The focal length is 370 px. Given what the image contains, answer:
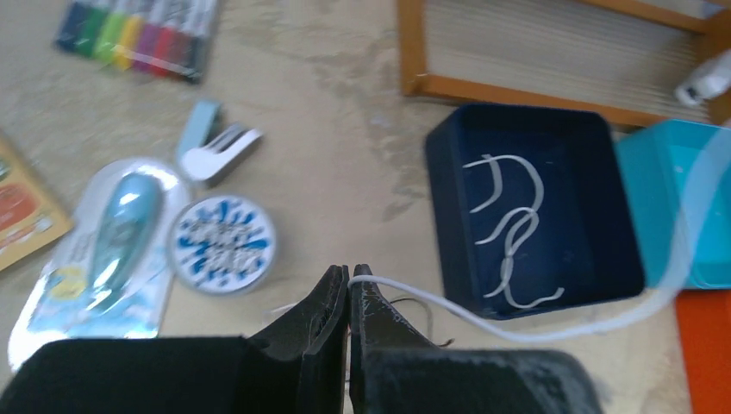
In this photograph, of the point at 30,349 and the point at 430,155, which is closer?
the point at 30,349

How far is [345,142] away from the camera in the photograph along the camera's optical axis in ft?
1.114

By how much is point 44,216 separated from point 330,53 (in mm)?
262

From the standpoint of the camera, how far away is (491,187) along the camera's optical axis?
1.236 ft

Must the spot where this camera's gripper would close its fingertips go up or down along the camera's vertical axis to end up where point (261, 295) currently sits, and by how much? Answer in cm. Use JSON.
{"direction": "down", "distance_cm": 4.1}

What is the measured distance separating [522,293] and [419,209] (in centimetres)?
13.3

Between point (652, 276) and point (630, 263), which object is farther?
point (652, 276)

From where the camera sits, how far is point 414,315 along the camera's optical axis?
0.325 metres

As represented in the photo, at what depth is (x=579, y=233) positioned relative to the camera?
401mm

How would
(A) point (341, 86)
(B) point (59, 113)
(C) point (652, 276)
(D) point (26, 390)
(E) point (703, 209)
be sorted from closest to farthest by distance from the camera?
(D) point (26, 390) < (B) point (59, 113) < (A) point (341, 86) < (C) point (652, 276) < (E) point (703, 209)

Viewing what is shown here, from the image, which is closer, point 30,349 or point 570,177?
point 30,349

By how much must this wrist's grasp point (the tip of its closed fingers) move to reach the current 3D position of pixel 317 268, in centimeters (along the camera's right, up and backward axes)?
(-3.6, -2.3, -15.9)

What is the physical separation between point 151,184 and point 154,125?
56mm

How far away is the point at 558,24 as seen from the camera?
1.524 feet

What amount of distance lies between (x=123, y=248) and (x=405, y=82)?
0.908 ft

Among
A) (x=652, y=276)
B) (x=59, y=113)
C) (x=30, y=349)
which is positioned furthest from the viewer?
(x=652, y=276)

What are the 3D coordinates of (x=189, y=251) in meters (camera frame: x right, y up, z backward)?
(-0.107, -0.024, -0.217)

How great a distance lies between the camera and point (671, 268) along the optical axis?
0.384 m

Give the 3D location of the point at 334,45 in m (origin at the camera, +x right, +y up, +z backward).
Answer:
(-0.036, 0.160, -0.358)

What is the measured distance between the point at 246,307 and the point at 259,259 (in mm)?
77

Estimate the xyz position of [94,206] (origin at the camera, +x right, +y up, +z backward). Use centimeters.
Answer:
(-19.8, 0.3, -26.2)

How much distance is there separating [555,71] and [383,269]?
0.330 meters

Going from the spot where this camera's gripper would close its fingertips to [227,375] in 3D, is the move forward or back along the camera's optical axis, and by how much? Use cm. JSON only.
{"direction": "back", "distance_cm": 11.7}

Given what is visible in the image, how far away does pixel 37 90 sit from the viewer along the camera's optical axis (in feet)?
0.888

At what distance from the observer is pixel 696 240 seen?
0.461 metres

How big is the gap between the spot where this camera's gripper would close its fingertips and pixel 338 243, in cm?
17.0

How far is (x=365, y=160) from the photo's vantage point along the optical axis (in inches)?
13.47
